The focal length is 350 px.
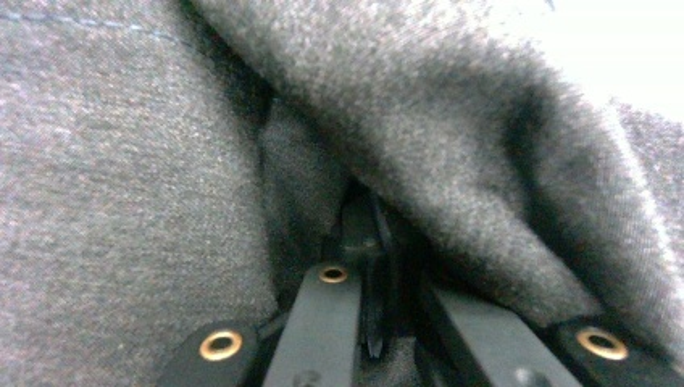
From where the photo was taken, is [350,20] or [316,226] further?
[316,226]

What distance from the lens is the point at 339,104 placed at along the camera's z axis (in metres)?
0.06

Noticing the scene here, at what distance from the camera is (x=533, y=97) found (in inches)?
2.39

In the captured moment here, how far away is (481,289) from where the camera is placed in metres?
0.07

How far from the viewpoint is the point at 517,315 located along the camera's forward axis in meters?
0.06

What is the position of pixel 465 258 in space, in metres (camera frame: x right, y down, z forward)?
(0.022, 0.012, 0.063)

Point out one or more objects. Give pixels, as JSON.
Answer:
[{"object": "cloth", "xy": [121, 200]}]

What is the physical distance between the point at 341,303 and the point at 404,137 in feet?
0.10

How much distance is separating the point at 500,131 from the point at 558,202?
16mm

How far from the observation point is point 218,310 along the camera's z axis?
0.07 m

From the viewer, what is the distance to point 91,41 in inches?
2.73

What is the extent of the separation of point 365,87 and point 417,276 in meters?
0.04

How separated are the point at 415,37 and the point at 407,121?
0.01 metres

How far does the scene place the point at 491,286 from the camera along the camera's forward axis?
0.208ft

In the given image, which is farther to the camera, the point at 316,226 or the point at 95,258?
the point at 316,226

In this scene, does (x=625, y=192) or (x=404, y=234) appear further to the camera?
(x=404, y=234)

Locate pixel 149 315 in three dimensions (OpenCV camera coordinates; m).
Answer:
(-0.035, 0.022, 0.064)

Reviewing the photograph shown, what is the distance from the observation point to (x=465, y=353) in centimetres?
5.7
